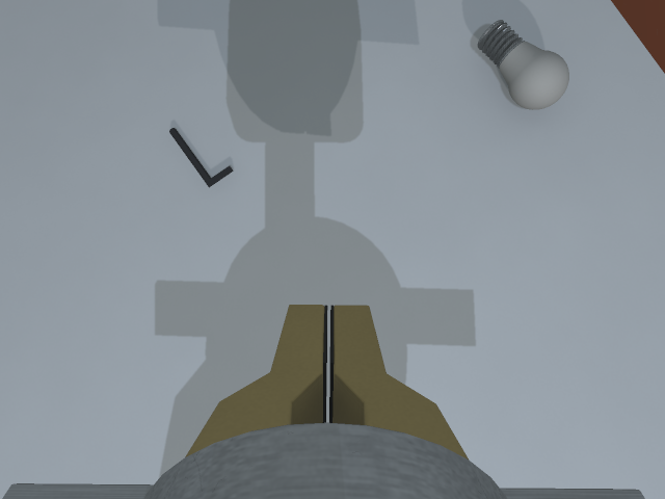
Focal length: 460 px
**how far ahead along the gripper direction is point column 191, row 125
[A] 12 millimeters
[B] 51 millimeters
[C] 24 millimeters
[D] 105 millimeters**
D

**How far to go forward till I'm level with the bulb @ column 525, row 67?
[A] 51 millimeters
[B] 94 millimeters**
B

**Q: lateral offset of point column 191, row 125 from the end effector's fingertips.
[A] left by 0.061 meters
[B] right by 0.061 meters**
A

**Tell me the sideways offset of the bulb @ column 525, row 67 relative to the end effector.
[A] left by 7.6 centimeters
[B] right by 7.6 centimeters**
B

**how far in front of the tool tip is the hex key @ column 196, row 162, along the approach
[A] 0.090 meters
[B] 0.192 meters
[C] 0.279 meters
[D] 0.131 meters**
A

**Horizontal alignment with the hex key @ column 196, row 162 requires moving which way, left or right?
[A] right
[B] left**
B

